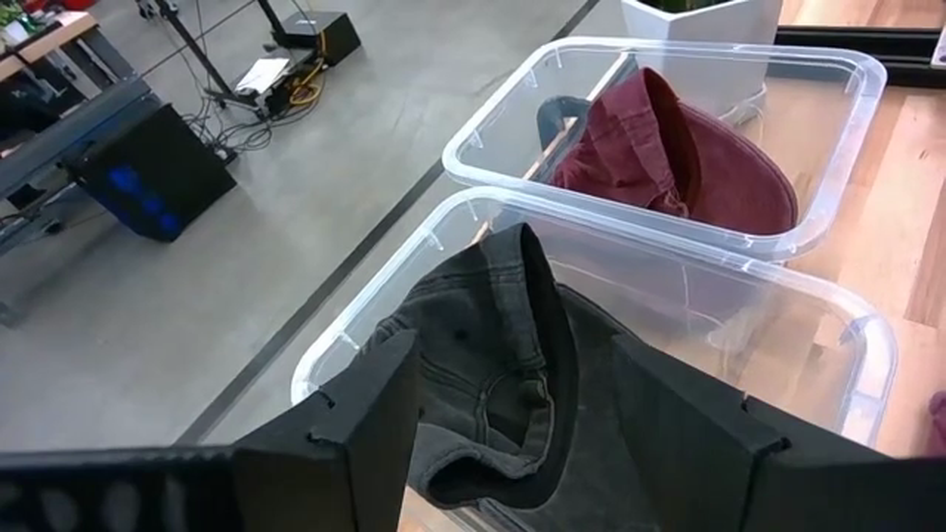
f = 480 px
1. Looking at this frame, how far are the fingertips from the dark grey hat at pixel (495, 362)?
Approximately 22.4 cm.
